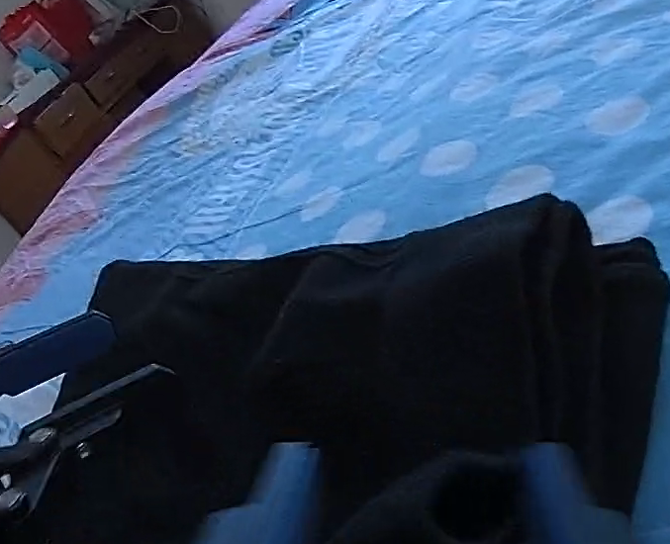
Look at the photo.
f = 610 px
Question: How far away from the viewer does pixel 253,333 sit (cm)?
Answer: 22.3 centimeters.

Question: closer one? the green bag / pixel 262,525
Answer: I can't find the green bag in this picture.

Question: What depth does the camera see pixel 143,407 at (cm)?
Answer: 18.8 centimeters.

